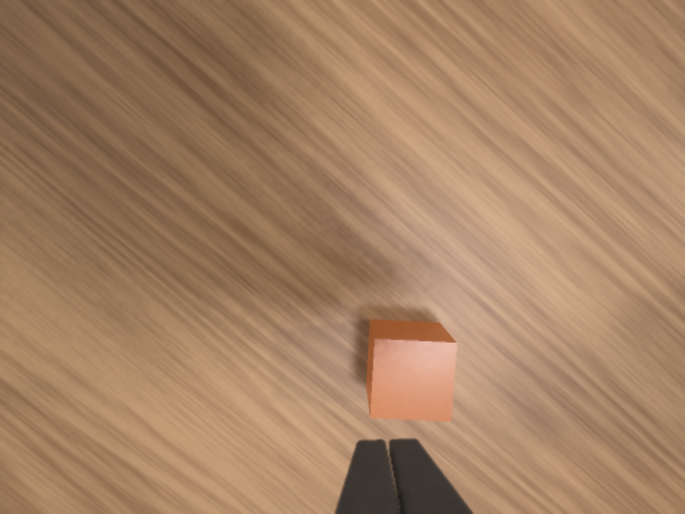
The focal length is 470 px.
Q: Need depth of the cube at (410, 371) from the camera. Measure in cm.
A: 15.6cm.
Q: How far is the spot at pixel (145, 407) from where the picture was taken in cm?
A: 18.6cm.
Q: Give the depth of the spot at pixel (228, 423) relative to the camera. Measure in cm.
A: 18.7cm.
